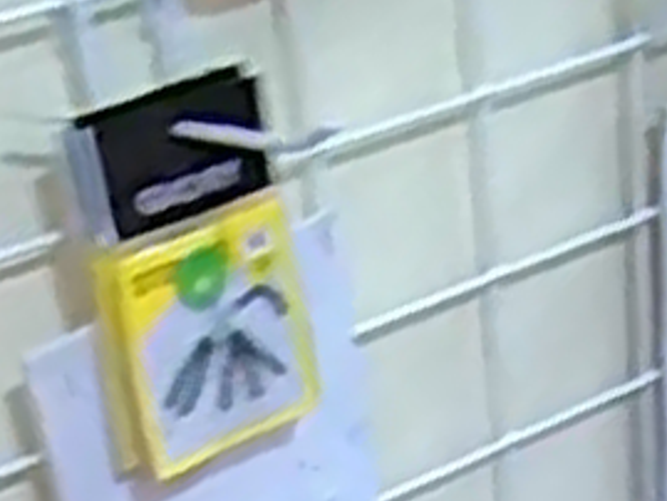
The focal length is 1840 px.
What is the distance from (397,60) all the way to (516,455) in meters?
0.16

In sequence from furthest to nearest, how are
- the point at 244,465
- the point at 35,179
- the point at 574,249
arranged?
the point at 574,249, the point at 244,465, the point at 35,179

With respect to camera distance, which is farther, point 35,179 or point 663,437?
point 663,437

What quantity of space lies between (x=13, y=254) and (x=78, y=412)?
4.4 cm

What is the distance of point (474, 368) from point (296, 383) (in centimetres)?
10.9

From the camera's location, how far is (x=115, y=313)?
0.46 metres

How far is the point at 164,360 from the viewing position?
468mm

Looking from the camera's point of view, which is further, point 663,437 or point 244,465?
point 663,437

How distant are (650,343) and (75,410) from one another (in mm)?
211

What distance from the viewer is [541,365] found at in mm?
595

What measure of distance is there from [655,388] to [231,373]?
0.615ft

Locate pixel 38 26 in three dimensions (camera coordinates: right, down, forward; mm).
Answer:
(-73, -56, 463)

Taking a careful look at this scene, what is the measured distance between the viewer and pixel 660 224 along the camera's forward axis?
22.89 inches

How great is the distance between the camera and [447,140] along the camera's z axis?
546 mm

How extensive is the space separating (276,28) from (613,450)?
0.20m

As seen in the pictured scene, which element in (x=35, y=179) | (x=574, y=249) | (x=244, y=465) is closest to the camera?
(x=35, y=179)

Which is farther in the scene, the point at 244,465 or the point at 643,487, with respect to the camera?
the point at 643,487

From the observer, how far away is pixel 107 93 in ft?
1.57

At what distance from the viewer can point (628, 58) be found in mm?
564

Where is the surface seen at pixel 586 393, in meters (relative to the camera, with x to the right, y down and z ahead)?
(0.084, 0.047, 0.605)

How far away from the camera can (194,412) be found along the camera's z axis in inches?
18.66

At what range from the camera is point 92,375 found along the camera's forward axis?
47.6 cm

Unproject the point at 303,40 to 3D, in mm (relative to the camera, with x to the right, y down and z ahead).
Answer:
(-8, -57, 506)
